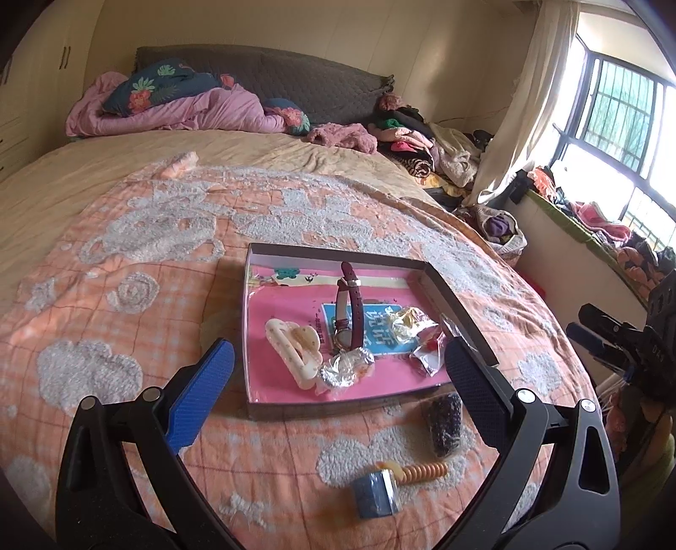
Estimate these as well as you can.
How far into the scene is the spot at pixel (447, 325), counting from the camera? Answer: The camera is 33.0 centimeters from the spot at pixel (447, 325).
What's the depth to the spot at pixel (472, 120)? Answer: The camera is 186.1 centimeters from the spot at pixel (472, 120).
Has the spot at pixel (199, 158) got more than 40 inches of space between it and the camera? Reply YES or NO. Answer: NO
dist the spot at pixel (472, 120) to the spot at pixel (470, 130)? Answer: Just about 12.1 centimeters.
